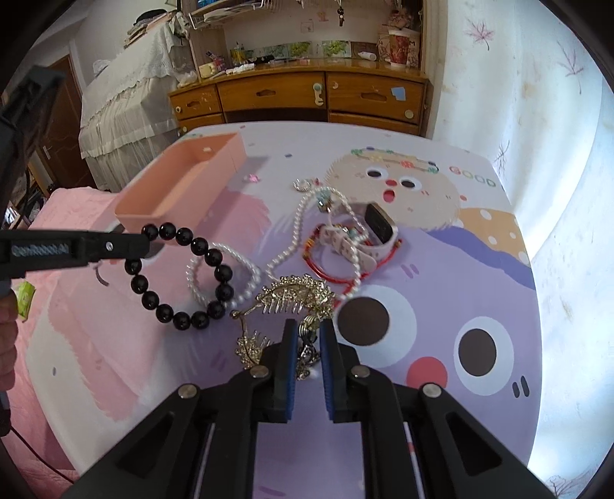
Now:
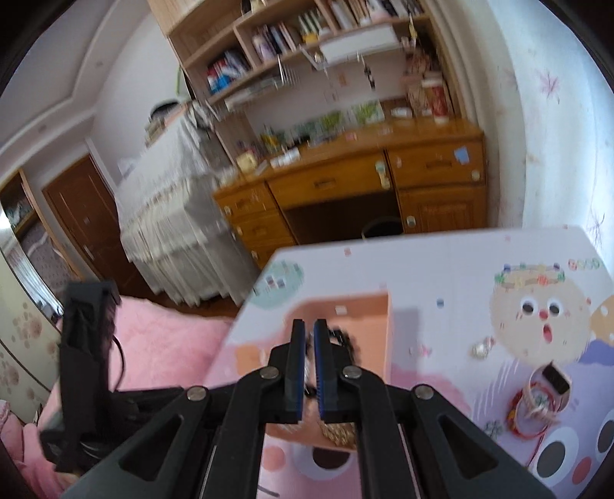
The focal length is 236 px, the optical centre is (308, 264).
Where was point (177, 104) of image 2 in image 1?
[163, 13]
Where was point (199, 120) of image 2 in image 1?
[177, 28]
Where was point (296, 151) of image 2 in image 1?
[252, 63]
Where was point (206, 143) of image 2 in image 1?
[177, 49]
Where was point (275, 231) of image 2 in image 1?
hidden
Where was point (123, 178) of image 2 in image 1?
[94, 78]
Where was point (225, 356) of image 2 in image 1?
[123, 193]
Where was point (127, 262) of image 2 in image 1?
[80, 160]
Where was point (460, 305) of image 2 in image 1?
[304, 159]
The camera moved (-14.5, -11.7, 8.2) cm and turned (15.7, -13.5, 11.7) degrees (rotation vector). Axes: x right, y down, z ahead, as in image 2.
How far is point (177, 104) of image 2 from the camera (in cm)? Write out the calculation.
In image 1: (163, 13)
Lens distortion: too large to triangulate
Depth ≈ 103.6 cm
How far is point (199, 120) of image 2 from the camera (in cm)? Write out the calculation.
In image 1: (177, 28)
Lens distortion: too large to triangulate
Depth ≈ 99.2 cm
